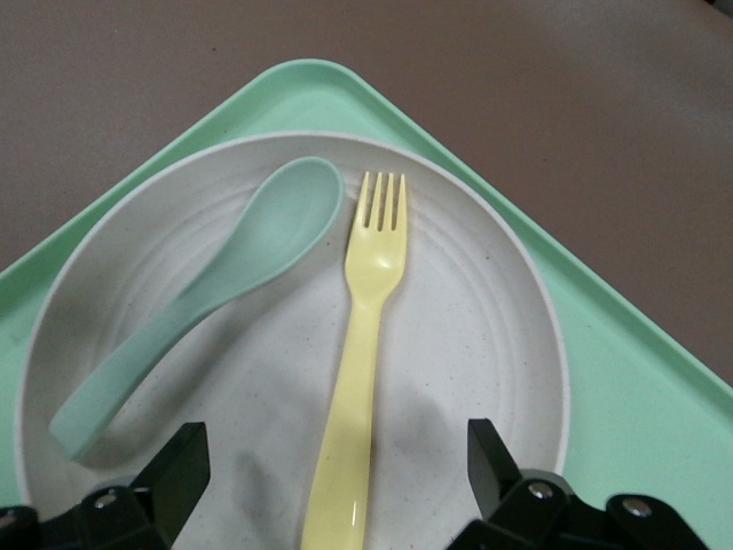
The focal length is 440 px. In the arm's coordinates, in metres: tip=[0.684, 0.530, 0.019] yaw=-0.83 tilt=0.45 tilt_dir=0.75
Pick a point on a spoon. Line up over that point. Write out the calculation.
Spoon: pixel (293, 206)
Spot straight below the gripper: (340, 438)
Gap right in the image ≈ -0.019 m
Gap up in the image ≈ 0.092 m
Image right, in the arm's axes = (cos(yaw), sin(yaw)) = (cos(-0.83), sin(-0.83)) = (0.675, -0.738)
Image up, in the arm's axes = (-sin(yaw), cos(yaw)) = (0.738, 0.675)
Move = gap right × image right + gap up × image up = -0.019 × (0.675, -0.738) + 0.092 × (0.738, 0.675) = (0.055, 0.076) m
New position = tip + move = (0.684, 0.530) + (0.055, 0.076) = (0.739, 0.606) m
Distance to move = √(0.055² + 0.076²) = 0.094 m
Already lined up (within 0.02 m)? 0.094 ≥ 0.02, so no
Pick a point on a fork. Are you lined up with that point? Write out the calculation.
Fork: pixel (335, 524)
Spot straight below the gripper: (340, 438)
Gap right in the image ≈ -0.002 m
Gap up in the image ≈ -0.029 m
Image right, in the arm's axes = (cos(yaw), sin(yaw)) = (cos(-0.83), sin(-0.83)) = (0.675, -0.738)
Image up, in the arm's axes = (-sin(yaw), cos(yaw)) = (0.738, 0.675)
Move = gap right × image right + gap up × image up = -0.002 × (0.675, -0.738) + (-0.029) × (0.738, 0.675) = (-0.023, -0.018) m
New position = tip + move = (0.684, 0.530) + (-0.023, -0.018) = (0.661, 0.512) m
Distance to move = √((-0.023)² + (-0.018)²) = 0.029 m
Lined up (within 0.02 m)? 0.029 ≥ 0.02, so no
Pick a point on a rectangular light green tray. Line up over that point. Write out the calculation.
Rectangular light green tray: pixel (653, 413)
Spot straight below the gripper: (340, 438)
Gap right in the image ≈ 0.129 m
Gap up in the image ≈ 0.007 m
Image right, in the arm's axes = (cos(yaw), sin(yaw)) = (cos(-0.83), sin(-0.83)) = (0.675, -0.738)
Image up, in the arm's axes = (-sin(yaw), cos(yaw)) = (0.738, 0.675)
Move = gap right × image right + gap up × image up = 0.129 × (0.675, -0.738) + 0.007 × (0.738, 0.675) = (0.092, -0.090) m
New position = tip + move = (0.684, 0.530) + (0.092, -0.090) = (0.776, 0.440) m
Distance to move = √(0.092² + (-0.090)²) = 0.129 m
Already lined up (within 0.02 m)? 0.129 ≥ 0.02, so no
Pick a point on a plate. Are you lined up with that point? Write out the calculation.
Plate: pixel (472, 340)
Spot straight below the gripper: (340, 438)
Gap right in the image ≈ 0.054 m
Gap up in the image ≈ 0.037 m
Image right, in the arm's axes = (cos(yaw), sin(yaw)) = (cos(-0.83), sin(-0.83)) = (0.675, -0.738)
Image up, in the arm's axes = (-sin(yaw), cos(yaw)) = (0.738, 0.675)
Move = gap right × image right + gap up × image up = 0.054 × (0.675, -0.738) + 0.037 × (0.738, 0.675) = (0.064, -0.015) m
New position = tip + move = (0.684, 0.530) + (0.064, -0.015) = (0.748, 0.515) m
Distance to move = √(0.064² + (-0.015)²) = 0.066 m
Lined up (within 0.02 m)? 0.066 ≥ 0.02, so no
